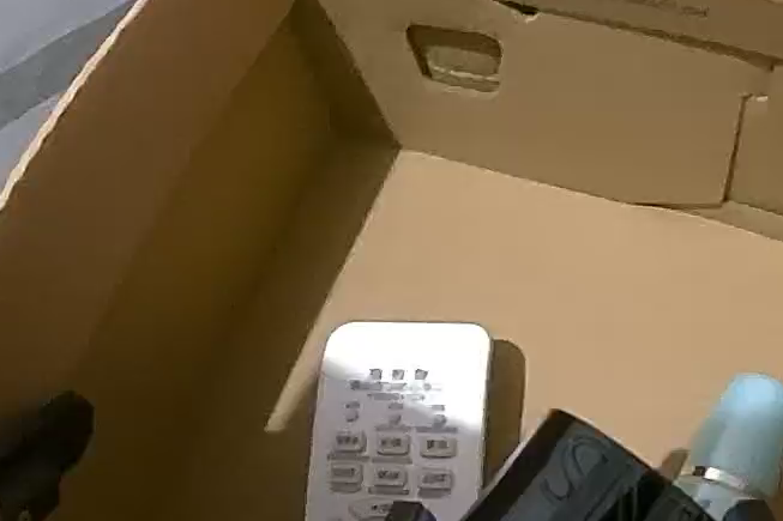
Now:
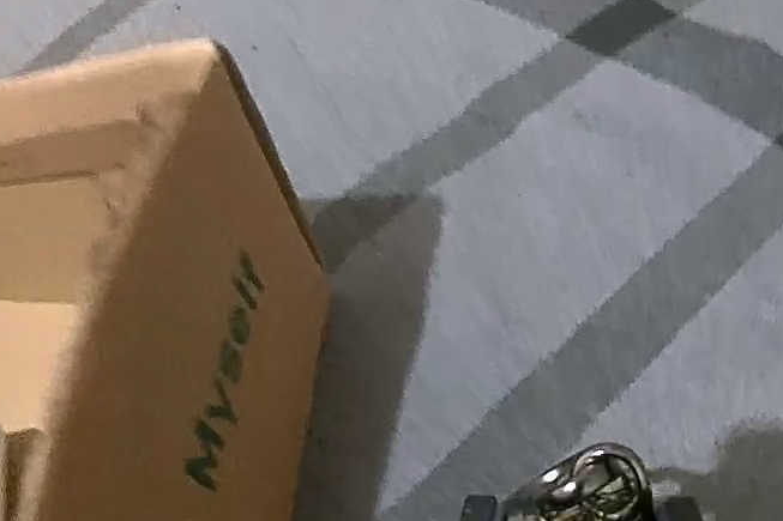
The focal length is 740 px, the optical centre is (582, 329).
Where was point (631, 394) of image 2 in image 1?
out of view
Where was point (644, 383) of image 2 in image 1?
out of view
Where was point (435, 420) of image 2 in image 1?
out of view
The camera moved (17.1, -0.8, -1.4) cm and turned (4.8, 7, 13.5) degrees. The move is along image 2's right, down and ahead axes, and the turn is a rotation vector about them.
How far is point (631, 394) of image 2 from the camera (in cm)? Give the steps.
In image 1: out of view, so can't triangulate
Depth by eye ≈ 24.3 cm
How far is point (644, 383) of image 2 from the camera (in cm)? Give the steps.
In image 1: out of view, so can't triangulate
Depth by eye ≈ 24.4 cm
